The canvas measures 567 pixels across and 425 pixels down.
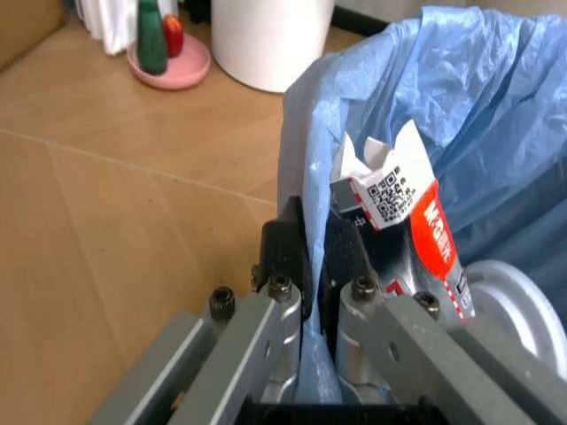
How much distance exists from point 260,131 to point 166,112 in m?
0.228

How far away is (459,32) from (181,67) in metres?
0.764

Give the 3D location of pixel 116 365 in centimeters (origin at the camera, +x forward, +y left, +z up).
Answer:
(38.9, 22.9, -15.5)

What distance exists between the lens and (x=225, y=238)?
20.95 inches

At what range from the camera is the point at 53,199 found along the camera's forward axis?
50.1 centimetres

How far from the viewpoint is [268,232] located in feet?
0.376

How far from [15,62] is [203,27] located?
0.496 m

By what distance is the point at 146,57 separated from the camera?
71.5cm

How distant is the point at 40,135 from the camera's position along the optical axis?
0.569m

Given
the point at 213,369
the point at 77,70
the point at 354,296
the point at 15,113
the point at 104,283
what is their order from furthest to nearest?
the point at 77,70
the point at 15,113
the point at 104,283
the point at 354,296
the point at 213,369

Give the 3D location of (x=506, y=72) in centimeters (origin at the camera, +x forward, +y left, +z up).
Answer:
(16.5, -13.0, 6.2)

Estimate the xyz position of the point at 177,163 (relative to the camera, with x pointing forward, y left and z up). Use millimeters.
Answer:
(605, 224, 82)

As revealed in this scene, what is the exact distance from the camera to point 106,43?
2.383 ft

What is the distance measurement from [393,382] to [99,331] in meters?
0.448

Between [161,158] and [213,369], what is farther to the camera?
[161,158]

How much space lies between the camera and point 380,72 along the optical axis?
13.5 centimetres

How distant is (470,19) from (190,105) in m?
0.668

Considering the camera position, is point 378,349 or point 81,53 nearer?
point 378,349

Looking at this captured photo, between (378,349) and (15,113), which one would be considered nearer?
(378,349)

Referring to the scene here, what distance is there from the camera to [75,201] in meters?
0.509

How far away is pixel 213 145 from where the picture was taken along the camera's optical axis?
0.656 metres

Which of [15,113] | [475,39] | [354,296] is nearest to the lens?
[354,296]

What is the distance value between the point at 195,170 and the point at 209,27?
52.7 centimetres
